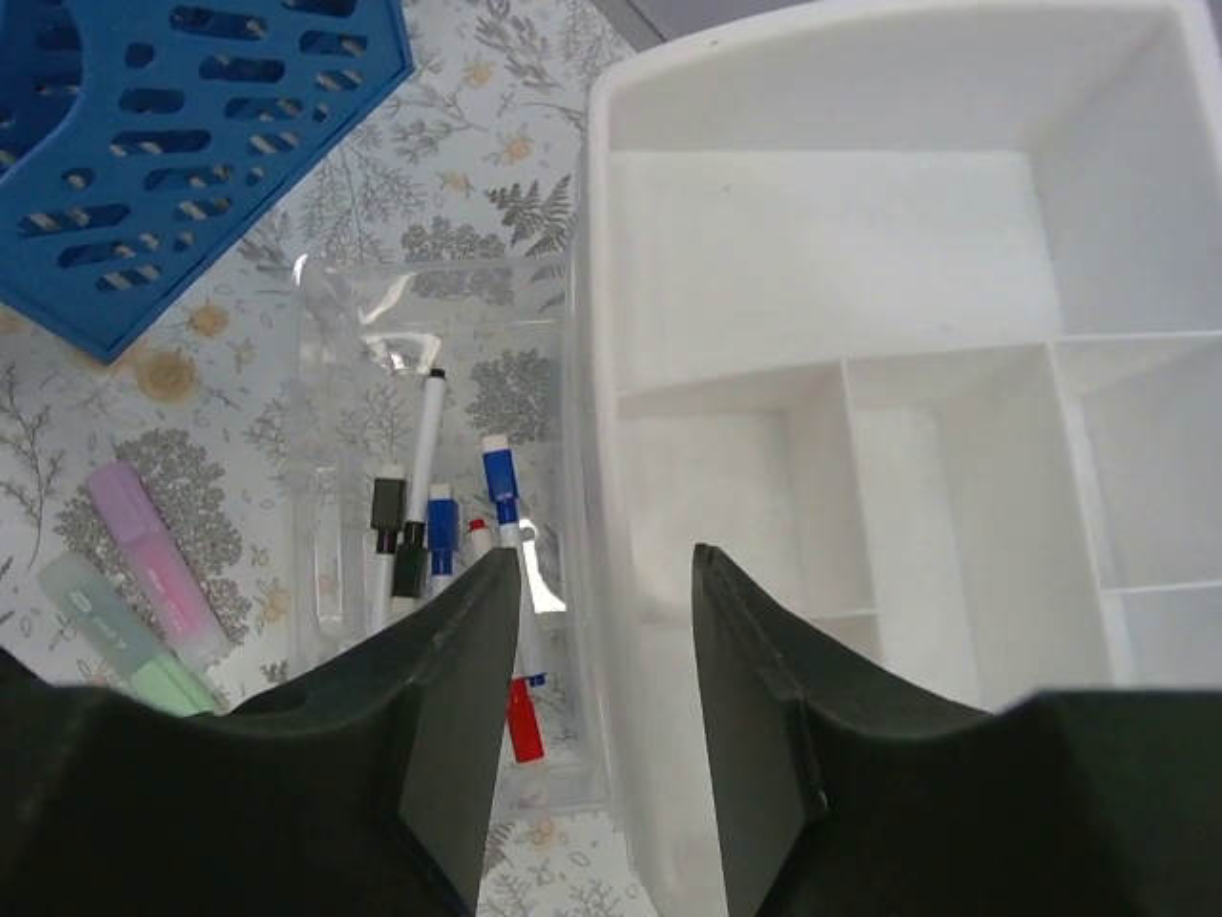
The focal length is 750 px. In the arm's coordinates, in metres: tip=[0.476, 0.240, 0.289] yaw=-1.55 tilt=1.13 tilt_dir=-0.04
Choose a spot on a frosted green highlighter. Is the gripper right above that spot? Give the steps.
Frosted green highlighter: pixel (83, 593)
Spot straight below the gripper: (553, 625)
Error right in the picture ≈ -0.236 m
Error up in the picture ≈ 0.013 m
Picture right, in the arm's axes = (cos(yaw), sin(yaw)) = (cos(-1.55), sin(-1.55)) = (0.021, -1.000)
Picture up, in the arm's axes = (-sin(yaw), cos(yaw)) = (1.000, 0.021)
Move = error right · picture right + error up · picture up = -0.236 · (0.021, -1.000) + 0.013 · (1.000, 0.021) = (0.008, 0.236) m
Goal = tip + move = (0.476, 0.240) + (0.008, 0.236) = (0.484, 0.476) m
Length of the move = √(0.008² + 0.236²) = 0.236 m
Lined up (within 0.02 m)? 0.236 ≥ 0.02, so no
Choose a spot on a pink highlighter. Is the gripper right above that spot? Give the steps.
Pink highlighter: pixel (142, 535)
Spot straight below the gripper: (553, 625)
Error right in the picture ≈ -0.211 m
Error up in the picture ≈ 0.042 m
Picture right, in the arm's axes = (cos(yaw), sin(yaw)) = (cos(-1.55), sin(-1.55)) = (0.021, -1.000)
Picture up, in the arm's axes = (-sin(yaw), cos(yaw)) = (1.000, 0.021)
Move = error right · picture right + error up · picture up = -0.211 · (0.021, -1.000) + 0.042 · (1.000, 0.021) = (0.038, 0.212) m
Goal = tip + move = (0.476, 0.240) + (0.038, 0.212) = (0.514, 0.452) m
Length of the move = √(0.038² + 0.212²) = 0.215 m
Lined up (within 0.02 m)? 0.215 ≥ 0.02, so no
